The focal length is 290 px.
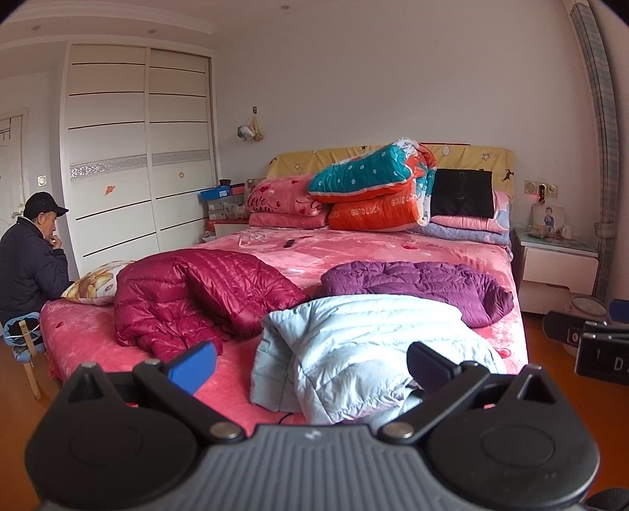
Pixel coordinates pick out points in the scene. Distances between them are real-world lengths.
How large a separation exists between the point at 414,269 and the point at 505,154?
1.391 meters

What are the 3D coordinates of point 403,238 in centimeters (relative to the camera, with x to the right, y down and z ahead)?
(48.0, -20.6, 152.2)

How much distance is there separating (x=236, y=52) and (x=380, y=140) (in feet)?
6.183

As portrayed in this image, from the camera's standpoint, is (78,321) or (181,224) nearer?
(78,321)

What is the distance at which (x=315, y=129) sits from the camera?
2.214m

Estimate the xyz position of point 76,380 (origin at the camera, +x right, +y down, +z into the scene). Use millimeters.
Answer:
(-79, 35, 70)

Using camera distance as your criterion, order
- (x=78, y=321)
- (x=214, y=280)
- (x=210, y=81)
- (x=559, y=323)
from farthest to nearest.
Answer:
(x=210, y=81)
(x=78, y=321)
(x=214, y=280)
(x=559, y=323)

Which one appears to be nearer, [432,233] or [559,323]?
[559,323]

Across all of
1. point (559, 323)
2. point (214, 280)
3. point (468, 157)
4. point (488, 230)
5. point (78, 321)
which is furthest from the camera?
point (468, 157)

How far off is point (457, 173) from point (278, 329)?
4.955 feet

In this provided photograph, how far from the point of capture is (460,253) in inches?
49.54

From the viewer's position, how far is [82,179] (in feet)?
5.629

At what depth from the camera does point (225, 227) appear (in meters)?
2.613

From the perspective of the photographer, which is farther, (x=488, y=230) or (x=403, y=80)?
(x=403, y=80)

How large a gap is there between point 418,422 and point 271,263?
1.153m

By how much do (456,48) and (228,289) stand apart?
7.034 feet

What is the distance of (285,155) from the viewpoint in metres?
2.390

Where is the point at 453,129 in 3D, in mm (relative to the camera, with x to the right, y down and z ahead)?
(952, -1000, 1660)

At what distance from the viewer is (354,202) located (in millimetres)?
1654

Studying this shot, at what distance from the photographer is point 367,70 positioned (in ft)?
5.947

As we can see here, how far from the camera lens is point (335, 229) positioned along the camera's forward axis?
5.914 feet

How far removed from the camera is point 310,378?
40.3 centimetres

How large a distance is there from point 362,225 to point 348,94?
3.852 feet
